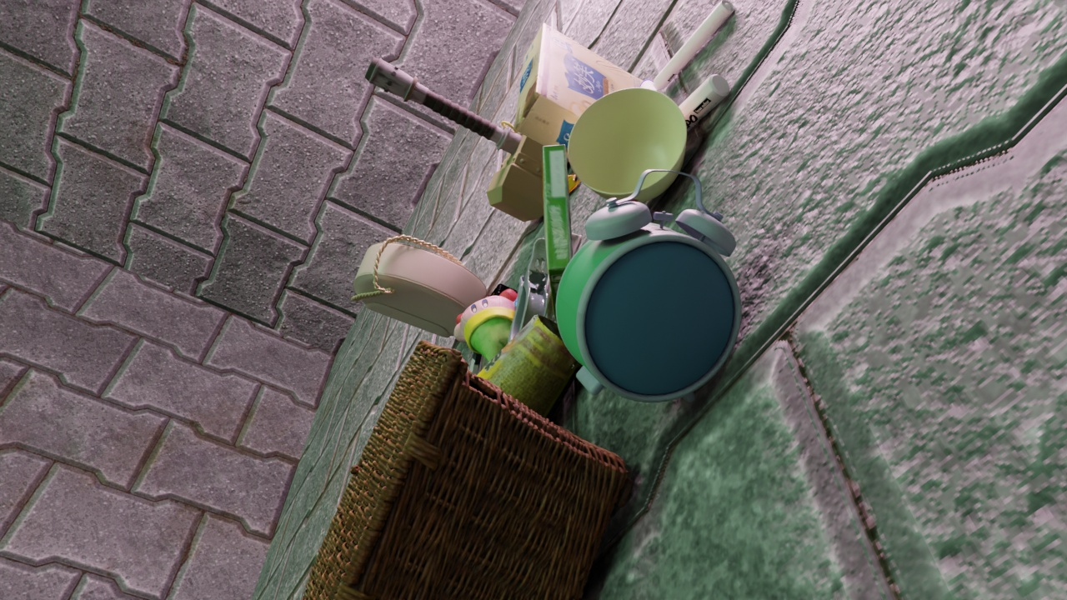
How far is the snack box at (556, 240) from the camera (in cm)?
80.6
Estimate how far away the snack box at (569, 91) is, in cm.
91.1
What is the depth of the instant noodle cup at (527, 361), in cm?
78.0
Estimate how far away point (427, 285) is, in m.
1.218
